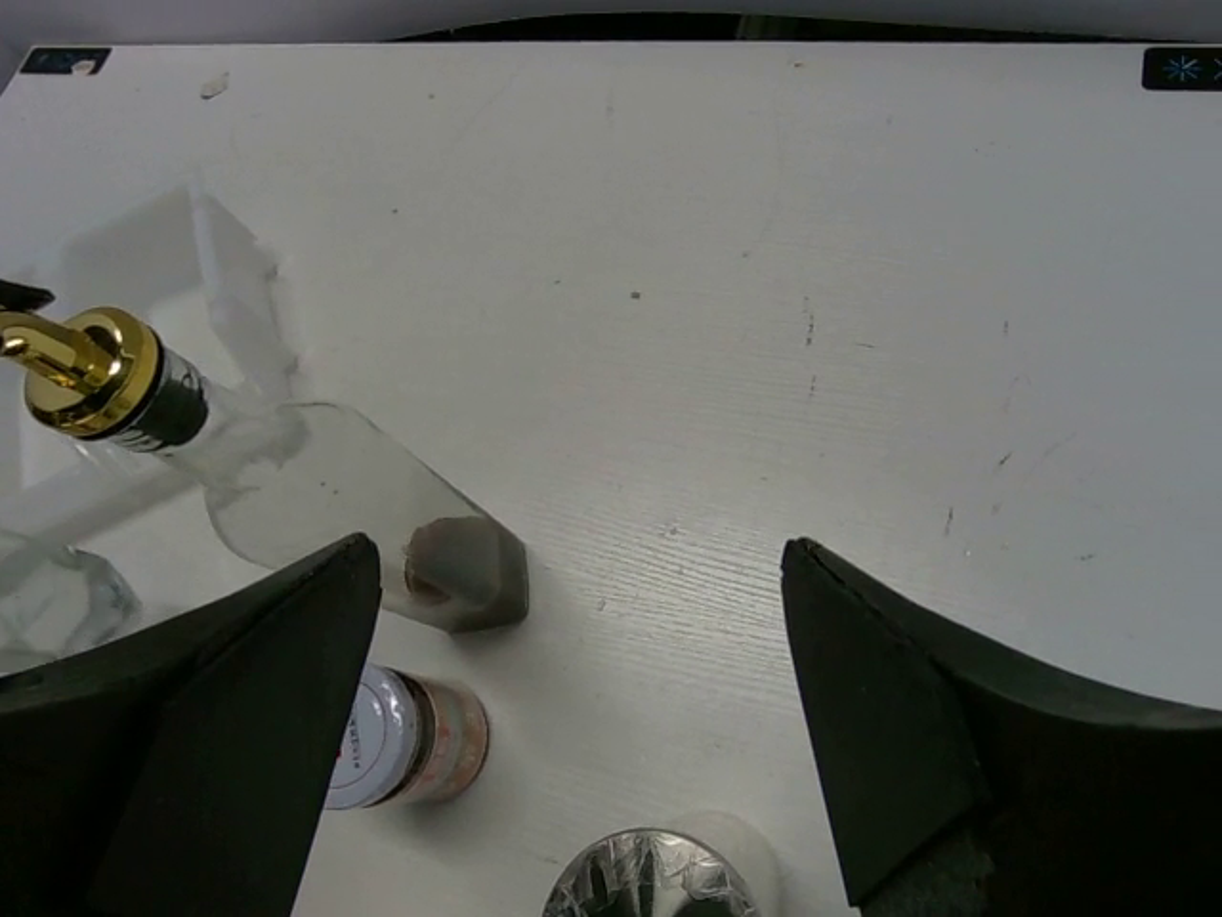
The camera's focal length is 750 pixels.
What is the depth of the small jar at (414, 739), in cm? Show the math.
True size ≈ 5.3 cm
Edges: (401, 799), (428, 680)
Size in pixels = √((428 - 401)² + (799 - 680)²) = 122 px
Distance from the camera = focal length · true size / size in pixels = 750 · 5.3 / 122 = 32.6 cm
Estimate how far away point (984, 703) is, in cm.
7.1
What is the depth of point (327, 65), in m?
0.633
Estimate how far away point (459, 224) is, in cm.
53.4
